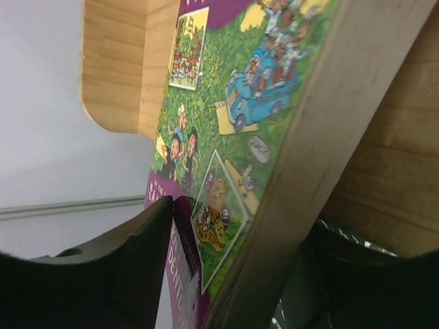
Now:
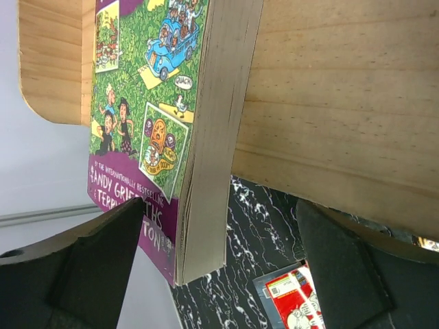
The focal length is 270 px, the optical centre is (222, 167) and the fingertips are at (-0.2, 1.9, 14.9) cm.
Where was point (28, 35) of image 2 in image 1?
[92, 38]
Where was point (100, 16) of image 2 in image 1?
[183, 21]
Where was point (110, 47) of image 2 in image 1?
[189, 62]
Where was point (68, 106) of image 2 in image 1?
[126, 114]
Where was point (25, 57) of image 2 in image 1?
[87, 61]
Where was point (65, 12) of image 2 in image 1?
[130, 11]
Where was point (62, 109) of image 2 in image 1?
[120, 117]
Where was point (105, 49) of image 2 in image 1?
[184, 62]
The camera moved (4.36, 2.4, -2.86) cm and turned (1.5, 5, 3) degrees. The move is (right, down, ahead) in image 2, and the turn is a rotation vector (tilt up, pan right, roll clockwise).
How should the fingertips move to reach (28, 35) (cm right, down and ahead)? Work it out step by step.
Match in image 1: (92, 38)
Lens distortion: small
Without the rotation = (92, 38) rotated by (-1.5, -5, -3) degrees = (57, 48)
Shift in x = 57 - 28 = 29 px
Pixels from centre = 57 - 222 = -165 px
Depth = (focal length * move right - pixels from centre * move ahead) / shift = (270 * 4.36 - (-165) * (-2.86)) / 29 = (1177.2 - 471.9) / 29 = 705.3 / 29 = 24.3 cm
Right of the camera: about -17.7 cm
Down from the camera: about -12.1 cm
From the fingertips = (right, down, depth) - fingertips = (-17.7, -12.1, 24.3) - (-0.2, 1.9, 14.9) = (-17.5, -14.0, 9.4) cm
Between the fingers? no
